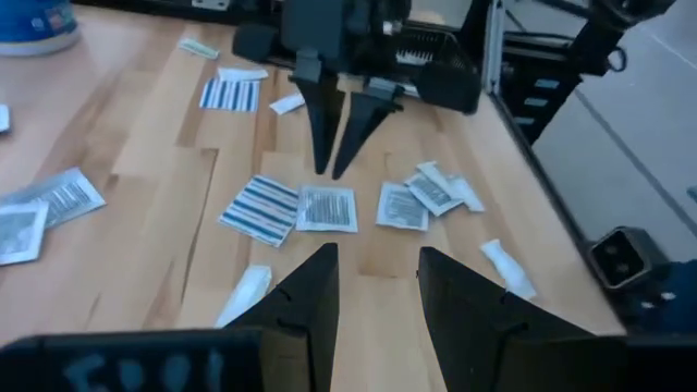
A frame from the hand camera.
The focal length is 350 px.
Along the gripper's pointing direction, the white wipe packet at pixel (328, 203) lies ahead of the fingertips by 212 mm.
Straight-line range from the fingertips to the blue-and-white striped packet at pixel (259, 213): 221 mm.
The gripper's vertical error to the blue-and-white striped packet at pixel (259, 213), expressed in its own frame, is 63 mm down.
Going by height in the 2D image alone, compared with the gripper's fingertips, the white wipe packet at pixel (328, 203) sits higher.
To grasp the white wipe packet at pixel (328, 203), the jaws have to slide left.
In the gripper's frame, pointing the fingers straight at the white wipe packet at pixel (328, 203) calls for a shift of 33 mm left and 61 mm down.
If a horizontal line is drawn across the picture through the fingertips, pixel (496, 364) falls below it.
